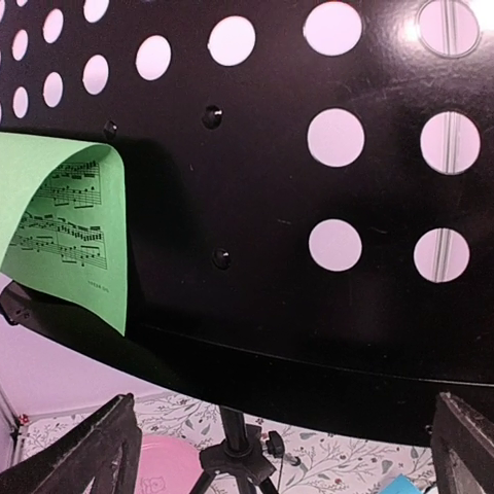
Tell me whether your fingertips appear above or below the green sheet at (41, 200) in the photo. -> The fingertips appear below the green sheet at (41, 200) in the photo.
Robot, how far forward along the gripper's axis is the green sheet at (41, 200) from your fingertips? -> 129 mm in the pointing direction.
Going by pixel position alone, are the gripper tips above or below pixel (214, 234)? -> In the image, the gripper tips are below pixel (214, 234).
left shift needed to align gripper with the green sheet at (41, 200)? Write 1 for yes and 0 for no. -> 1
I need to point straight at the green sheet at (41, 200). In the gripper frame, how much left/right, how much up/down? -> Move 166 mm to the left and 28 mm up.
